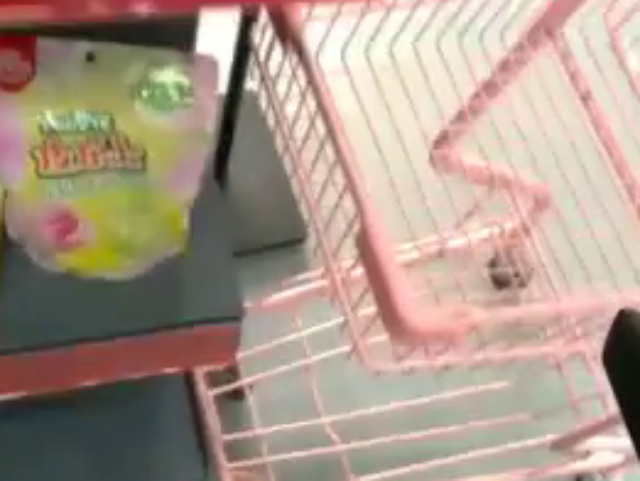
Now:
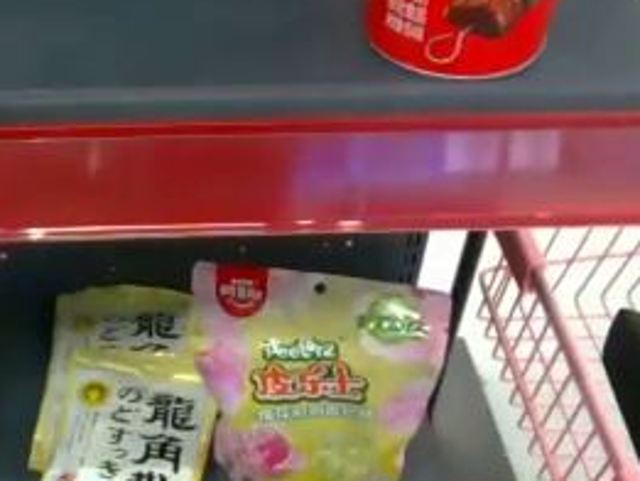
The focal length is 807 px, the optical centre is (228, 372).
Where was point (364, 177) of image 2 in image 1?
out of view
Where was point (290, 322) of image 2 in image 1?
[63, 95]
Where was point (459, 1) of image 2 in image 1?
out of view
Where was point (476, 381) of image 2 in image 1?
[267, 134]
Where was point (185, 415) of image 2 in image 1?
out of view
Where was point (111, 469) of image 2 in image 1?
out of view
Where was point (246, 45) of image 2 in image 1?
out of view
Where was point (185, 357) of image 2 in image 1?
out of view
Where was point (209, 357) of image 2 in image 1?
out of view
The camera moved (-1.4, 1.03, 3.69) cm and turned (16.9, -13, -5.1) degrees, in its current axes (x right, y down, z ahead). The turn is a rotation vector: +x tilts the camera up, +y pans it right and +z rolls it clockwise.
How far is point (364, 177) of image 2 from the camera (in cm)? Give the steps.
Match in image 1: out of view, so can't triangulate
Depth by eye ≈ 28.2 cm
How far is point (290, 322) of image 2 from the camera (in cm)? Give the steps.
Match in image 1: (63, 95)
Lens distortion: small
With the camera's turn undone = (63, 95) rotated by (-16.9, 13, 5.1) degrees = (266, 342)
Shift in x = 266 − 290 = -24 px
Pixels from centre = 266 − 228 = 38 px
Depth = (focal length × move right − pixels from centre × move ahead) ÷ shift = (807 × (-1.4) − 38 × 3.69) ÷ (-24) = (-1129.8 − 140.22) ÷ (-24) = -1270.02 ÷ (-24) = 52.9 cm
